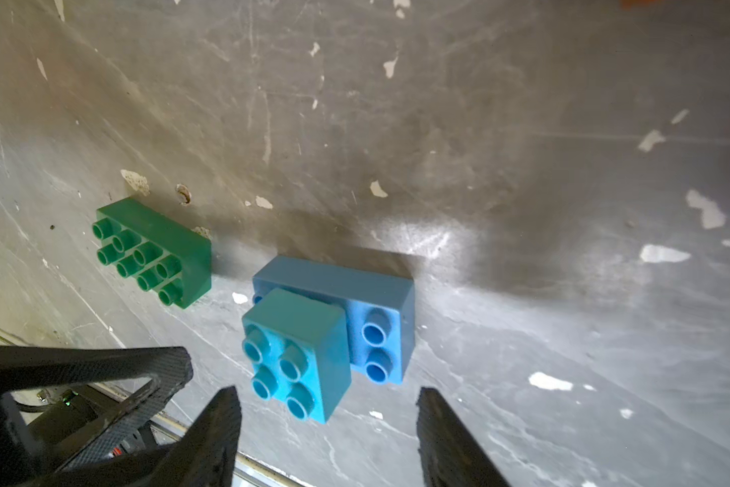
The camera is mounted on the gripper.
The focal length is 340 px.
How wide does the hand have to open to take the teal square brick located at [295, 329] (mm)? Roughly is fine. Leave out the unit.
36
The long blue brick located at [376, 298] — depth (mm)? Roughly is fine. Leave out the unit.
122
Find the distance between the teal square brick located at [295, 329] and the camera. Report lengths in mm. Roughly is fine. Leave out the unit.
112
